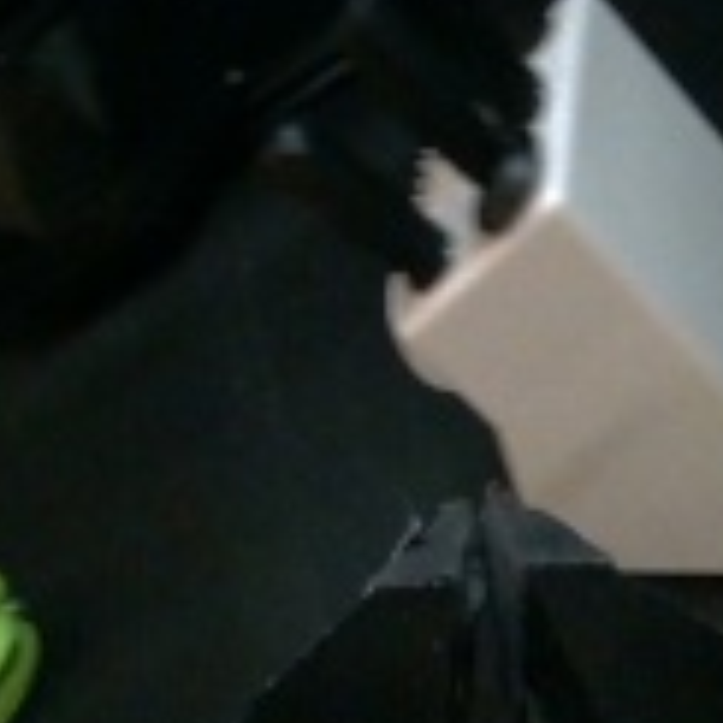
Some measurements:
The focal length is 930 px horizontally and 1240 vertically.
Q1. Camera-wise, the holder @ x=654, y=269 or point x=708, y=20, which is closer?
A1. Closer: the holder @ x=654, y=269

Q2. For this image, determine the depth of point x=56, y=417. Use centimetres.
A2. The depth is 48.2 cm.

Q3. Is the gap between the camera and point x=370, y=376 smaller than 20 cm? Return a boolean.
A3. False

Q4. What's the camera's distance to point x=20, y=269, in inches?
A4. Close to 20.3 in.

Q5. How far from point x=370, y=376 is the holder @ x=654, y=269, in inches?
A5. Straight line: 7.3 in.

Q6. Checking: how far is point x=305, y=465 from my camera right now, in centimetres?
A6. Roughly 39.4 cm.

